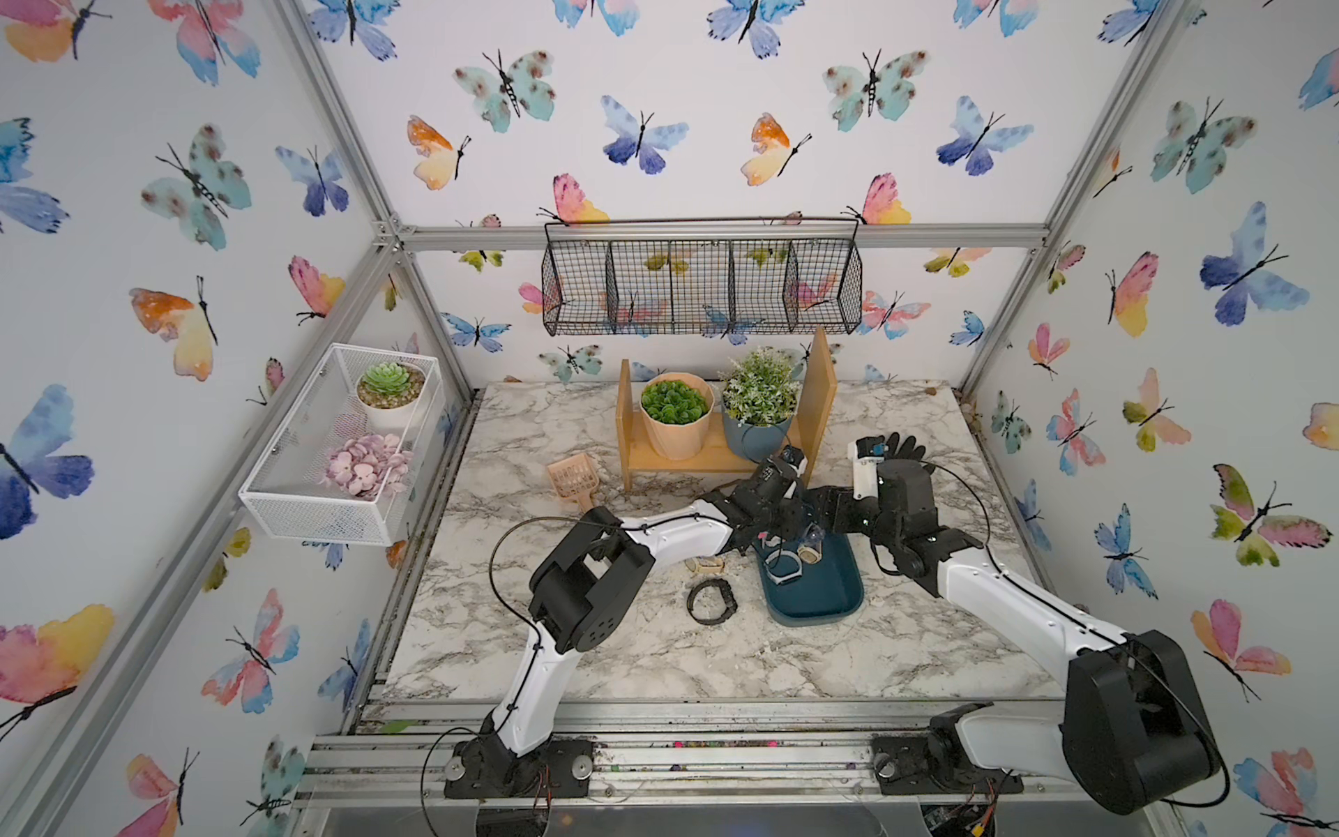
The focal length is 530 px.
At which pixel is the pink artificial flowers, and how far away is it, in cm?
(369, 465), 63.5 cm
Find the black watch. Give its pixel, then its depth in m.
(731, 608), 0.871 m
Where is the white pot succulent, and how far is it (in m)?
(387, 393), 0.726 m
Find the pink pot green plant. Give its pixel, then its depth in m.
(676, 407), 0.932 m
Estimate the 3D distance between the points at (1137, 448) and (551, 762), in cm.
97.1
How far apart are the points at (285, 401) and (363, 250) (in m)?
0.366
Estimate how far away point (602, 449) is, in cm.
112.6
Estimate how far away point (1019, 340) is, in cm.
108.3
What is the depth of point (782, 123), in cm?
83.8
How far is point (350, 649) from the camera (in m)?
0.868
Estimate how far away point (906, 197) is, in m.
0.928
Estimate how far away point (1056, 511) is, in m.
1.022
